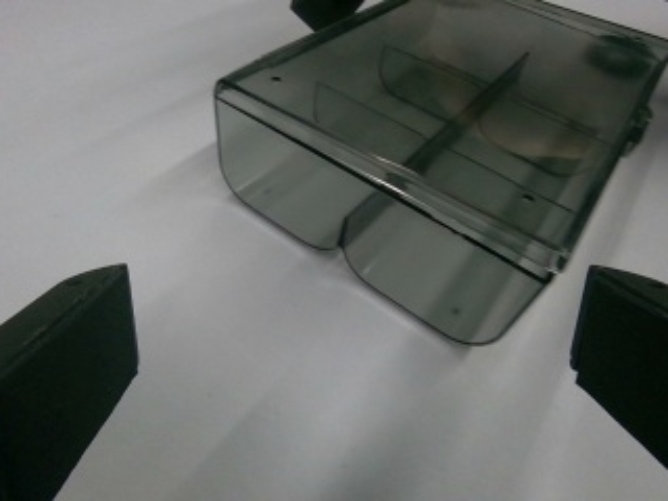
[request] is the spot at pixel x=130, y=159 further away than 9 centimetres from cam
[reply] yep
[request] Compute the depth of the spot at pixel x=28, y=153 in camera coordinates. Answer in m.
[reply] approximately 0.193 metres
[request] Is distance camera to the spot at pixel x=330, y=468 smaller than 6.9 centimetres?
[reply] nope
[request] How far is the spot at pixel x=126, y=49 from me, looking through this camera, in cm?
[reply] approximately 26.1 centimetres
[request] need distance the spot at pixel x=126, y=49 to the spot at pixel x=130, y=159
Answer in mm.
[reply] approximately 104 millimetres
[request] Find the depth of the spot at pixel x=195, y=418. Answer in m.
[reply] approximately 0.132 metres
